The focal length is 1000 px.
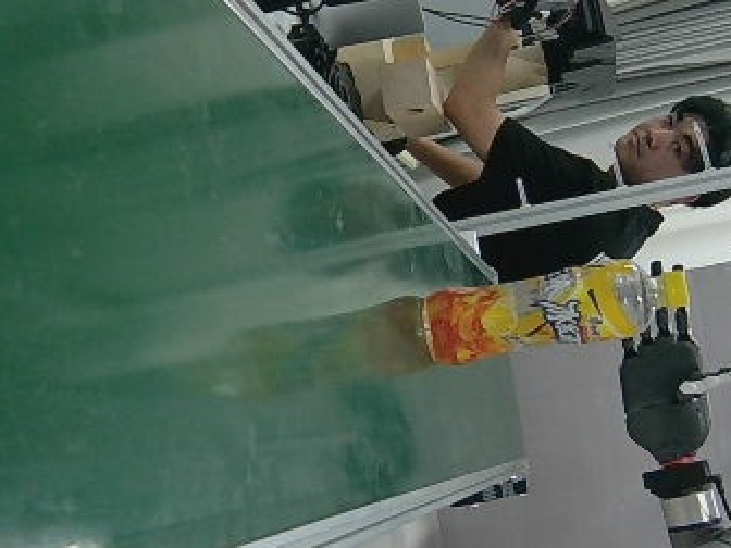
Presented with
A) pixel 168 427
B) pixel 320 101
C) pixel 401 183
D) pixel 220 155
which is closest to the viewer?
pixel 168 427

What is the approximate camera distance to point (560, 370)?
1761mm

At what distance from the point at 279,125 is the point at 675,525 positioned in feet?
3.15

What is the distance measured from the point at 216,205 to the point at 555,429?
1.39 meters

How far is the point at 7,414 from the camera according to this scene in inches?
10.20

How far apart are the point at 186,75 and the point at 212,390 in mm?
137

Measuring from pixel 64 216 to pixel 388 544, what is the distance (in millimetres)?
1156

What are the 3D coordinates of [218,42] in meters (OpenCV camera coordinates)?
(-0.070, -0.111, 0.485)

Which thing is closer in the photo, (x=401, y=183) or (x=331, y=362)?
(x=331, y=362)

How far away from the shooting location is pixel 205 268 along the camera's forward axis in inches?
16.17

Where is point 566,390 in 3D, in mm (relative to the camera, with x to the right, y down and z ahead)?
(354, 205, 1751)

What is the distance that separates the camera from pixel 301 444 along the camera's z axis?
486 millimetres

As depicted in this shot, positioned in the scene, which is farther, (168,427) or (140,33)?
(140,33)

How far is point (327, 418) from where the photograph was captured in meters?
0.54

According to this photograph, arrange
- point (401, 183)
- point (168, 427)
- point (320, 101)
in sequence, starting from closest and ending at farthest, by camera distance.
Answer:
point (168, 427) < point (320, 101) < point (401, 183)

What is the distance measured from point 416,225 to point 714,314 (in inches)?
38.05

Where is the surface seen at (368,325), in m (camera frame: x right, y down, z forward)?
(0.002, 0.035, 0.682)

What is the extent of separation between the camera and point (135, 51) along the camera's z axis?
38.6 centimetres

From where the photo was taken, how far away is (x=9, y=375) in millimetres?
263

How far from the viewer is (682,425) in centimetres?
135.1

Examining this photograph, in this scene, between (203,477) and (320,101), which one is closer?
(203,477)

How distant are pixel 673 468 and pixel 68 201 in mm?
1174

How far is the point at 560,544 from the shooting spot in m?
1.70
